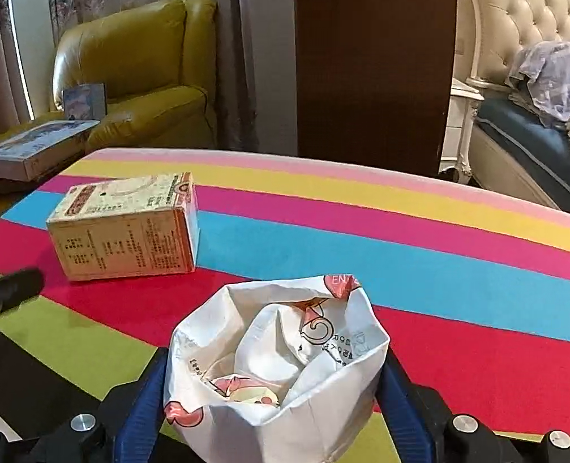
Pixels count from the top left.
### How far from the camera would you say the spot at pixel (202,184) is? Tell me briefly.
Approximately 0.325 meters.

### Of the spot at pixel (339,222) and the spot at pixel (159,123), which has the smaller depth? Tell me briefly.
The nearer one is the spot at pixel (339,222).

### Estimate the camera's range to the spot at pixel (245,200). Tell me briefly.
Close to 0.295 meters.

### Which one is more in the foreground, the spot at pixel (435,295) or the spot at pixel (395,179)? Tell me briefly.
The spot at pixel (435,295) is nearer.

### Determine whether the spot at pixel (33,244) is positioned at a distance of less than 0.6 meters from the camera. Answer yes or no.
Yes.

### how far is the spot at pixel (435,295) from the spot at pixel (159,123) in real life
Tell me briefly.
0.921 meters or so.

